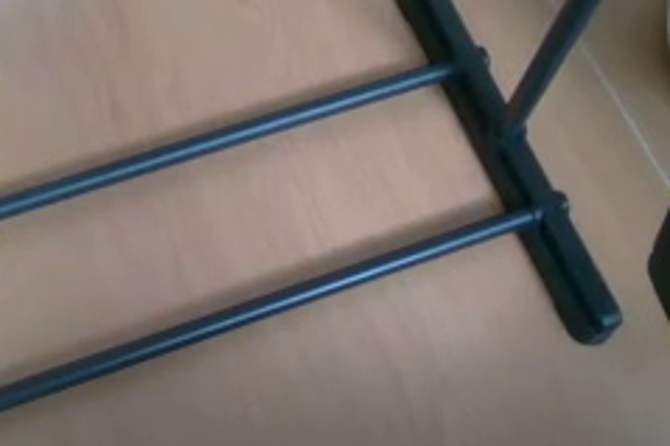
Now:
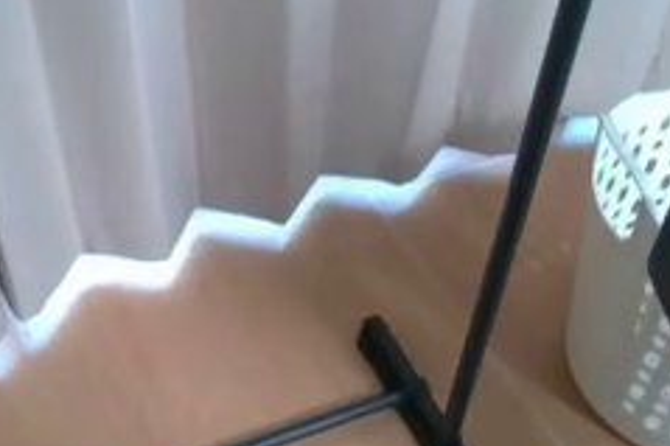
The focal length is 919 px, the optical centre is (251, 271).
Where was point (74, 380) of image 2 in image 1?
[25, 31]
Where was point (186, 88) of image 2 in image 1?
out of view
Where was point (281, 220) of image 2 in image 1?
out of view
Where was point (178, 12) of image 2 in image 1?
out of view
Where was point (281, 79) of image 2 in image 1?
out of view
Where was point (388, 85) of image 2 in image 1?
out of view
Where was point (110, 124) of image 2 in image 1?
out of view
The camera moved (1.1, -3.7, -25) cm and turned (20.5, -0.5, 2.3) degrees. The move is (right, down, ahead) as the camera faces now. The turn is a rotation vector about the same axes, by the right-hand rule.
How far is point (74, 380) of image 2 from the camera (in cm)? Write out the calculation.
Match in image 1: (25, 31)
Lens distortion: small
With the camera's turn undone = (25, 31) rotated by (-20.5, 0.5, -2.3) degrees = (37, 374)
Disparity in x = 37 - 74 = -37 px
Pixels from centre = 37 - 251 = -214 px
Depth = (focal length * move right - pixels from centre * move ahead) / disparity = (919 * 1.1 - (-214) * (-25)) / (-37) = (1010.9 - 5350) / (-37) = -4339.1 / (-37) = 117.3 cm
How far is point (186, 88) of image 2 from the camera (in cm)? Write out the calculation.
Match in image 1: out of view, so can't triangulate
Depth: about 112.1 cm
